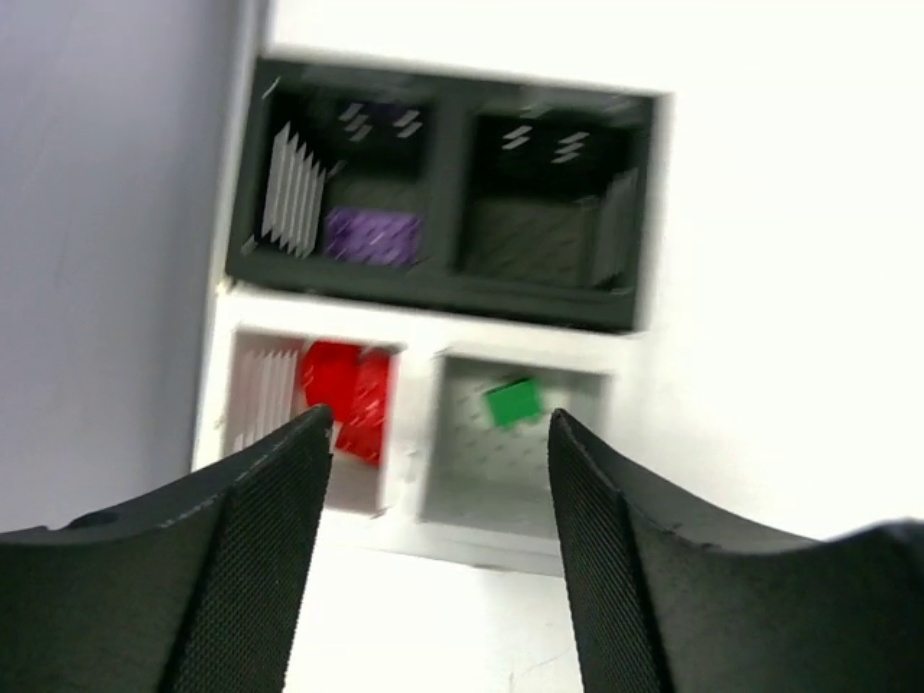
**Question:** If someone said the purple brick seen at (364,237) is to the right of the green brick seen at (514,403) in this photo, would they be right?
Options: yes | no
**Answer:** no

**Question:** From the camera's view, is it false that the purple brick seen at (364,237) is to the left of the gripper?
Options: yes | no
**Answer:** no

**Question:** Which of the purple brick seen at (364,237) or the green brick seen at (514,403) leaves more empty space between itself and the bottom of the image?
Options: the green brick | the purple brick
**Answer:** the purple brick

